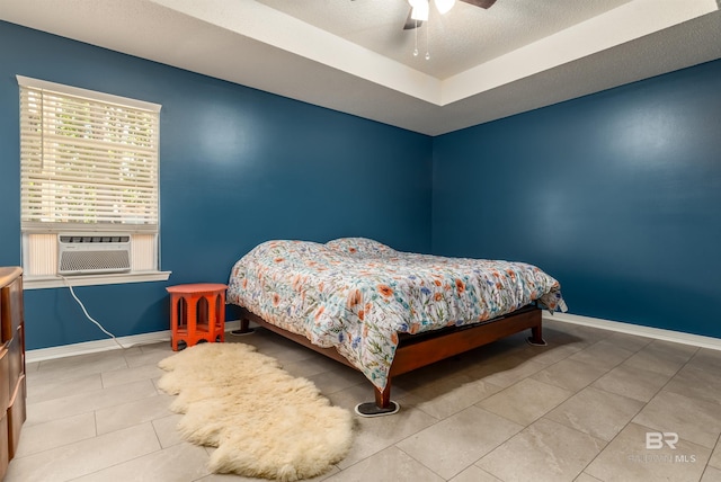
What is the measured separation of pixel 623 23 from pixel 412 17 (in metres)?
1.64

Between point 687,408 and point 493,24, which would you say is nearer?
point 687,408

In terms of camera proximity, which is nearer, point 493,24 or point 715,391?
point 715,391

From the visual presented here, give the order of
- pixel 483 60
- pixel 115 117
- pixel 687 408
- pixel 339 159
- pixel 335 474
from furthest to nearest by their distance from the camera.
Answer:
pixel 339 159 → pixel 483 60 → pixel 115 117 → pixel 687 408 → pixel 335 474

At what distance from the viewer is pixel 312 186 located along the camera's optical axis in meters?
4.04

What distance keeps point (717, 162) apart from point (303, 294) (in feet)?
11.8

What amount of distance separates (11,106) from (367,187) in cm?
329

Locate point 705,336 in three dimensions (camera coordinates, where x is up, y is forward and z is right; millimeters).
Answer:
(-813, 3047, 2951)

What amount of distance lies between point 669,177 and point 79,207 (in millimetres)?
5025

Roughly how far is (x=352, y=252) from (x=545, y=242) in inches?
88.1

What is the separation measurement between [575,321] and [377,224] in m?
2.50

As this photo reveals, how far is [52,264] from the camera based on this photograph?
2.67 meters

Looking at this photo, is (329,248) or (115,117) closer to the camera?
(115,117)

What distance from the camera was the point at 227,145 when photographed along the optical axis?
11.3 feet

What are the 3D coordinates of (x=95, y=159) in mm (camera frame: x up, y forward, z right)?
(644, 2812, -2093)

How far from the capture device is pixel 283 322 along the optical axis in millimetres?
2576

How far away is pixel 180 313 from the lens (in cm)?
307

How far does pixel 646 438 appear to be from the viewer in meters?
1.66

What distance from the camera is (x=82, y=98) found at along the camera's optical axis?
2.76 meters

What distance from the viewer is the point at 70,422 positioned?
174 cm

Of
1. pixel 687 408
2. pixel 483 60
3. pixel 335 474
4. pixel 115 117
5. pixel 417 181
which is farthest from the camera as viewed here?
pixel 417 181

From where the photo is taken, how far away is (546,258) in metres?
4.10

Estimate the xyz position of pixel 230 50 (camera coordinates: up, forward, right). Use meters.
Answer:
(1.53, 2.85, -1.04)
